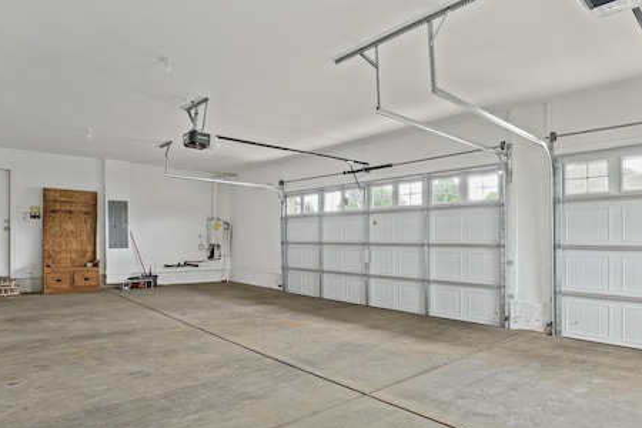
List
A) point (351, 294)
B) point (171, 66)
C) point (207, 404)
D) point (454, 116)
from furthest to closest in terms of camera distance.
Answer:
point (351, 294) → point (454, 116) → point (171, 66) → point (207, 404)

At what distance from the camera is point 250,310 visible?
7067 millimetres

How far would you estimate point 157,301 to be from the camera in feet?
26.2

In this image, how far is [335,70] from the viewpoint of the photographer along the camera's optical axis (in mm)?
4622

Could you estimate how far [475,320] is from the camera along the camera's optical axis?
6.07 metres

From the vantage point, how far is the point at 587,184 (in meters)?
5.12

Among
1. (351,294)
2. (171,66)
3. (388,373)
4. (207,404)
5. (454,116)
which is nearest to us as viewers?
(207,404)

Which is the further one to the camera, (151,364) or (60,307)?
(60,307)

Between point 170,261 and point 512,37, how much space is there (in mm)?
9605

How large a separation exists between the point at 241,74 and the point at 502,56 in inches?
109

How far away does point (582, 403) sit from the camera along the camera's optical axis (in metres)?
2.97

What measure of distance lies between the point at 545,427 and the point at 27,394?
3.90m

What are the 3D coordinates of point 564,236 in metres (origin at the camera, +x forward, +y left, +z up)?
(5.22, -3.19, -0.30)

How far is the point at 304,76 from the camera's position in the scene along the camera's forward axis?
4.80 metres

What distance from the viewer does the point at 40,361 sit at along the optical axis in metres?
4.07

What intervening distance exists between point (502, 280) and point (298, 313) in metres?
3.28

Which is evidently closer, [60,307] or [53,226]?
[60,307]

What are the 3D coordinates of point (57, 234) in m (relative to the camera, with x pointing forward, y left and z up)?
(9.35, 5.87, -0.50)

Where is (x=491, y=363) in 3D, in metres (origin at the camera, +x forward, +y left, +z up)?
(4.02, -1.76, -1.54)

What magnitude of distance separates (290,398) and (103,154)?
836 cm

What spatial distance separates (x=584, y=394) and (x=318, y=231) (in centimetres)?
625

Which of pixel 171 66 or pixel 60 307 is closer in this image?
pixel 171 66

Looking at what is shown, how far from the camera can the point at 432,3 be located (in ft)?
10.7
